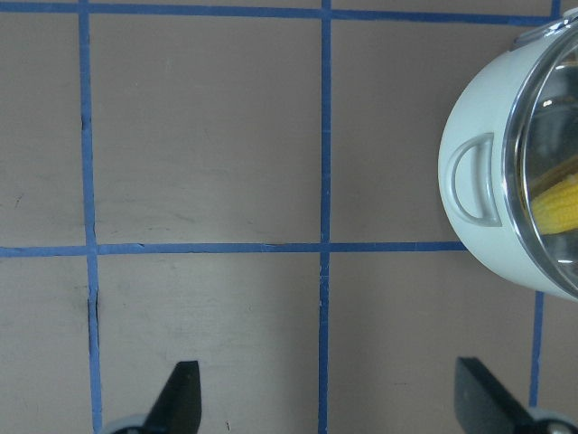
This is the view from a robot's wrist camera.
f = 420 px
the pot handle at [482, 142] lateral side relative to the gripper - right
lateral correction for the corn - 22 cm right
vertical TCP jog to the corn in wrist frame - 5 cm up
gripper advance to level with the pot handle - 17 cm
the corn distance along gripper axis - 21 cm
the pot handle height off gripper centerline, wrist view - 10 cm up
